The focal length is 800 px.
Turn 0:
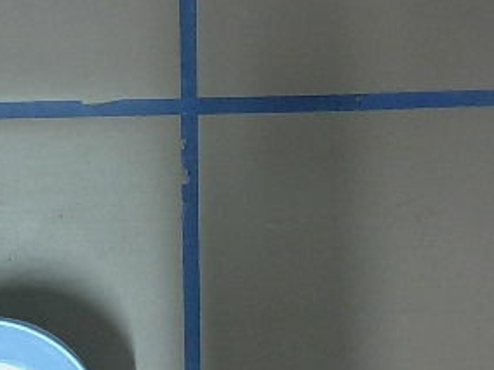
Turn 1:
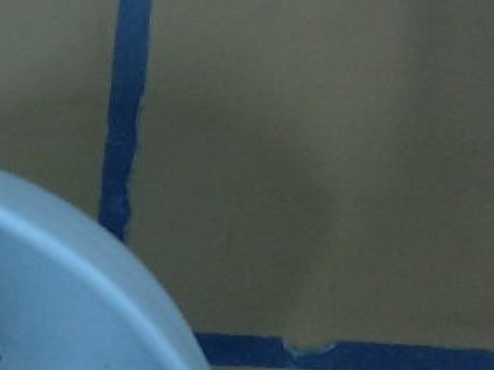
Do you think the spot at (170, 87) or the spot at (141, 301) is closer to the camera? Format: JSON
{"value": "spot at (141, 301)"}

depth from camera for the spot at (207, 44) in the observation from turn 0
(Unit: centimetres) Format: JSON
{"value_cm": 47.5}

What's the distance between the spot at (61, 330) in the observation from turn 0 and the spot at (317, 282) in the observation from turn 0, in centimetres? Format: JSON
{"value_cm": 15.9}

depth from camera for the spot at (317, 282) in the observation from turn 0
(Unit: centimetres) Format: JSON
{"value_cm": 49.7}

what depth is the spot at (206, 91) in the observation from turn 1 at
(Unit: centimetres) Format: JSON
{"value_cm": 22.2}

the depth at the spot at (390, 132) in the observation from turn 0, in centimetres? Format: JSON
{"value_cm": 49.2}

